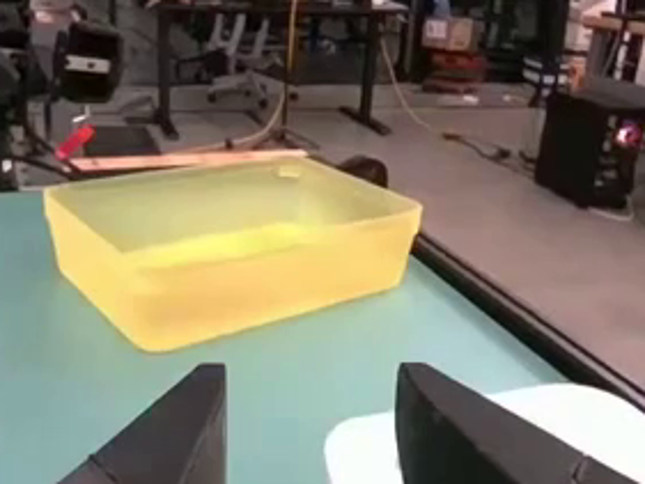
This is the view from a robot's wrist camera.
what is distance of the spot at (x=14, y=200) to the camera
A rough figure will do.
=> 72 cm
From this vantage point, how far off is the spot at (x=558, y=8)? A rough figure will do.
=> 570 cm
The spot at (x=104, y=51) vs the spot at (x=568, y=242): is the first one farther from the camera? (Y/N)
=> N
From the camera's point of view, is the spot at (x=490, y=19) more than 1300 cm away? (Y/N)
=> N
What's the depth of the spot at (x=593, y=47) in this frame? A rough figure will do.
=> 397 cm
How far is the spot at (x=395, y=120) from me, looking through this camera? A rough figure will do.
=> 512 cm
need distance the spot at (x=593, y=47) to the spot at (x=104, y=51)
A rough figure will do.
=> 382 cm
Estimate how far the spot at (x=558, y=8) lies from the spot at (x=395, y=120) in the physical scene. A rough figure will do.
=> 163 cm
